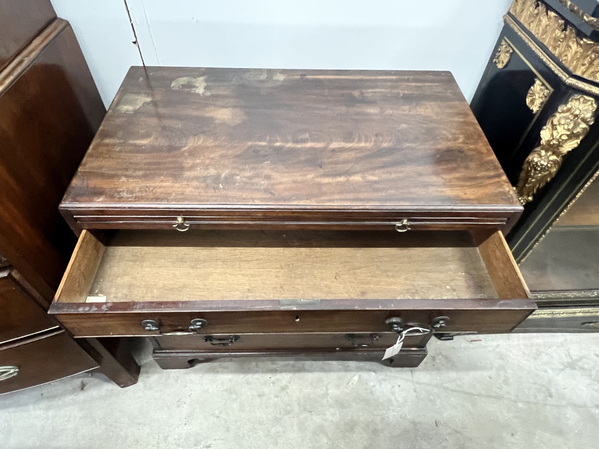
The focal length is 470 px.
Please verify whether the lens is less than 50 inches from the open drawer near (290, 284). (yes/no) yes
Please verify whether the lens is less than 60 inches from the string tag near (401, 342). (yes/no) yes
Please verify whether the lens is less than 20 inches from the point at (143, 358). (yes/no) no
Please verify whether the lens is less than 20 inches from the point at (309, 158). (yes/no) no
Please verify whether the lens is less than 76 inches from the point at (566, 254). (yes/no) yes
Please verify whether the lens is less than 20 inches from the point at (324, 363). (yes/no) no
